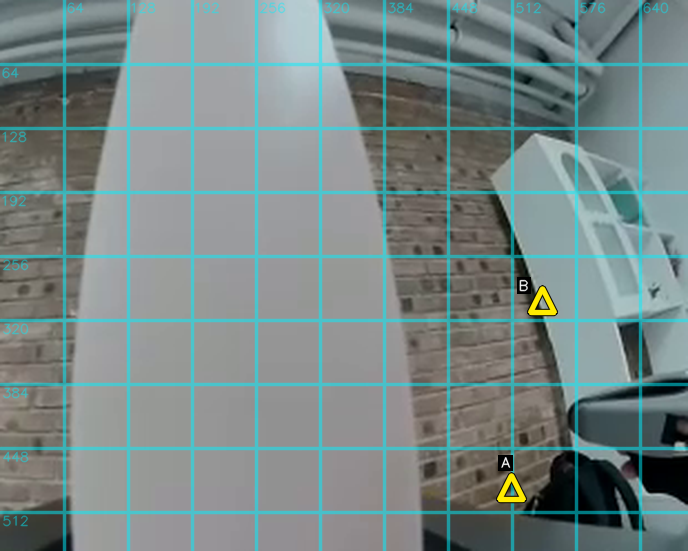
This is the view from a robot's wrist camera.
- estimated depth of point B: 118.2 cm
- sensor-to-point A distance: 93.0 cm
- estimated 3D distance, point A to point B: 63.7 cm
